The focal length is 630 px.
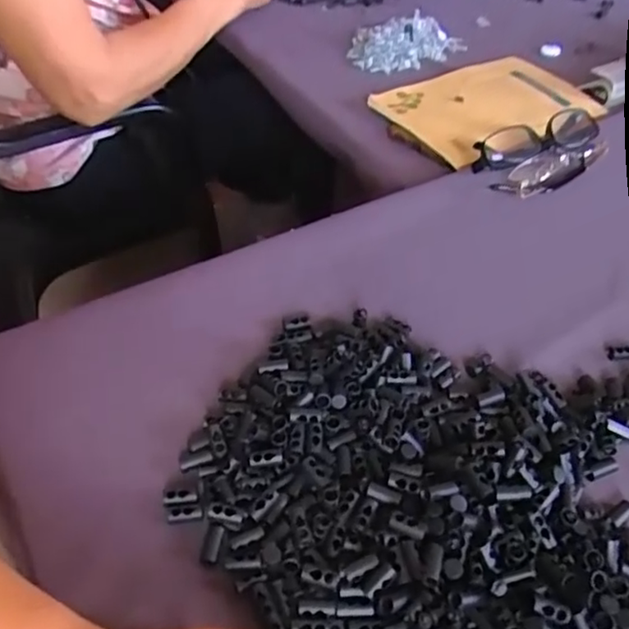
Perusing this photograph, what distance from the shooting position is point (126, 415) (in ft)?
1.23

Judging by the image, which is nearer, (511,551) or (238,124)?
(511,551)

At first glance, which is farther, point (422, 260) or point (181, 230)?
point (181, 230)

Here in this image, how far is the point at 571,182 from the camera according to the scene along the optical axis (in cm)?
55.5

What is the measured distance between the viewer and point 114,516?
0.33 metres

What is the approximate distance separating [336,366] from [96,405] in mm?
145

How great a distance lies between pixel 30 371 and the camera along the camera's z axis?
0.39m

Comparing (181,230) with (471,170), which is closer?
(471,170)

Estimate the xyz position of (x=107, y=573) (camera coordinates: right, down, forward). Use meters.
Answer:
(-0.101, 0.127, 0.309)

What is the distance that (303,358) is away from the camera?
39.0 cm

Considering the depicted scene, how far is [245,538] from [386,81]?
55.4cm

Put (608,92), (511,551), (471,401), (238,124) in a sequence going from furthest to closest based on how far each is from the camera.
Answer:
(238,124) → (608,92) → (471,401) → (511,551)

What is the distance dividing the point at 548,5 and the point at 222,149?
532 millimetres

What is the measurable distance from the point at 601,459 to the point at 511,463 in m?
0.07

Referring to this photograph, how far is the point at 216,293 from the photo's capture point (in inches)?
17.05

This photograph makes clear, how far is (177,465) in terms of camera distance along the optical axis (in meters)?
0.35

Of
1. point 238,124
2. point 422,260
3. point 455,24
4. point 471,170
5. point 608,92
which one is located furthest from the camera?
point 238,124

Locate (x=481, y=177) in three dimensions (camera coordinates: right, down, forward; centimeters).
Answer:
(14.4, -11.8, 54.6)

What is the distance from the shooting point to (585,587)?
0.29 meters

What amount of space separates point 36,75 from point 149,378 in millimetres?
353

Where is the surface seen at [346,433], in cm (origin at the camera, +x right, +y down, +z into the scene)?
(1.9, 6.8, 36.4)

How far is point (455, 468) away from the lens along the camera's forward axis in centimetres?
34.0

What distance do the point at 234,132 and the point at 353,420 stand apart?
749 mm
